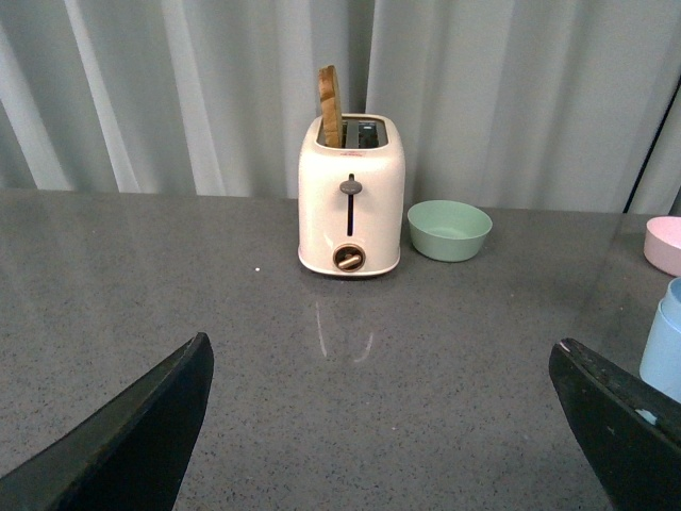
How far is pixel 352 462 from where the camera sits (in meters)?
0.34

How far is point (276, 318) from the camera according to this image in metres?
0.49

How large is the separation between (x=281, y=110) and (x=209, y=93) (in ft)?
0.38

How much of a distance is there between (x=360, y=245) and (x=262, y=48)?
373 mm

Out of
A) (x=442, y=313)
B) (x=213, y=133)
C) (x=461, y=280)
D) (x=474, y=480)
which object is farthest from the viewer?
(x=213, y=133)

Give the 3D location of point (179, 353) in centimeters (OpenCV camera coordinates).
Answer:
(-3.4, 2.0, 8.9)

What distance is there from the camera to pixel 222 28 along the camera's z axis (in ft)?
2.07

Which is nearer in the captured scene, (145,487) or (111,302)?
(145,487)

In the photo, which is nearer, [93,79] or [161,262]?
[161,262]

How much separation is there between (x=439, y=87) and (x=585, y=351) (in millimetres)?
655

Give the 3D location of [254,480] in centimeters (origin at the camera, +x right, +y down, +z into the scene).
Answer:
(-6.5, 16.8, 32.4)

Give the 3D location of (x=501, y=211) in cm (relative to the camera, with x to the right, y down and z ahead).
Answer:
(28.6, -8.9, 75.0)

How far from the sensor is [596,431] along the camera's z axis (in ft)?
0.28

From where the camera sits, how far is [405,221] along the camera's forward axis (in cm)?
70.9

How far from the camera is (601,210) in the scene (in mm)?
746

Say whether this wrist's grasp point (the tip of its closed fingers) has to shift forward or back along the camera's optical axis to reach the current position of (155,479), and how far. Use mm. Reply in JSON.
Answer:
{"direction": "back", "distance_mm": 25}

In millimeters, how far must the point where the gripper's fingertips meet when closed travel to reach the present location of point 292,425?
296

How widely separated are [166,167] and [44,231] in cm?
22.5

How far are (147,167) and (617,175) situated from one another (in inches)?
32.15

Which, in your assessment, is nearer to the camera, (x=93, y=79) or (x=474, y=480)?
(x=474, y=480)

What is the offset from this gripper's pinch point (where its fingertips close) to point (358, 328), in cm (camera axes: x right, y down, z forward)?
(1.1, 5.4, 37.5)

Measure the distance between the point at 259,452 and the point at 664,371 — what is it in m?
0.37

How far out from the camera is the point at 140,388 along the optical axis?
0.08m

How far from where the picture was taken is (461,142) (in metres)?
0.70

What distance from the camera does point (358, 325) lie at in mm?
482

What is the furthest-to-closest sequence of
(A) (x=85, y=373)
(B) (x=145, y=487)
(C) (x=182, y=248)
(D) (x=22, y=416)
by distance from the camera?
(C) (x=182, y=248) > (A) (x=85, y=373) > (D) (x=22, y=416) > (B) (x=145, y=487)

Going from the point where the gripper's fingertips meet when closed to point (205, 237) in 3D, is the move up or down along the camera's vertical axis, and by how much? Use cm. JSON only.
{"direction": "up", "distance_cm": 5.8}
